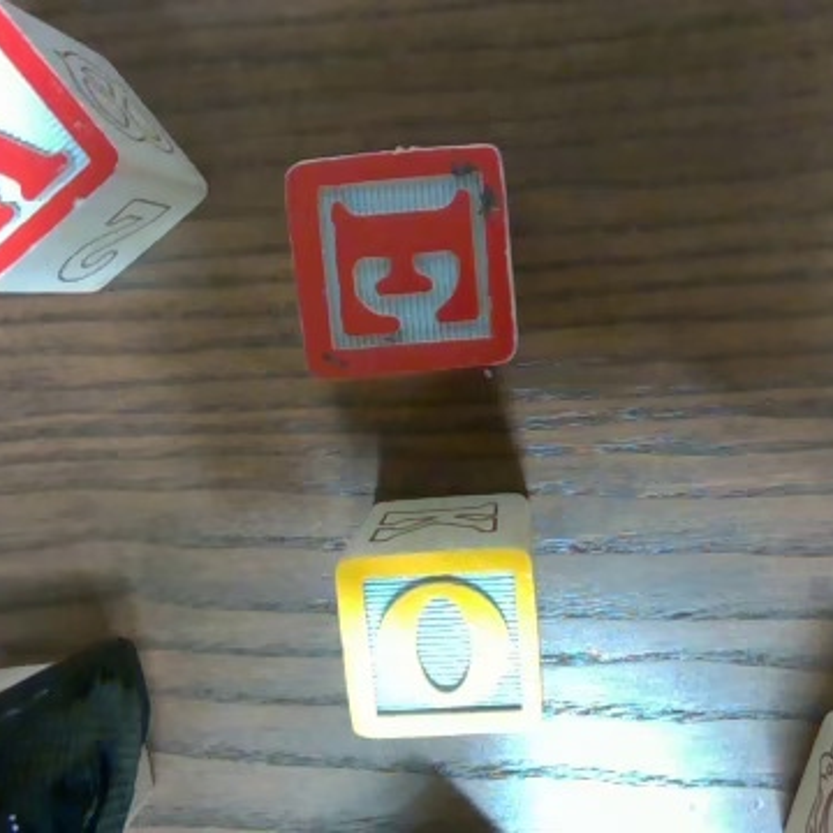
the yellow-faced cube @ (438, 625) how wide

Approx. 0.028 meters.

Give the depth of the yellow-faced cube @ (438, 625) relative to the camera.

Approx. 0.109 meters.

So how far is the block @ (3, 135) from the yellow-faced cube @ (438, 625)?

Approx. 0.091 meters.

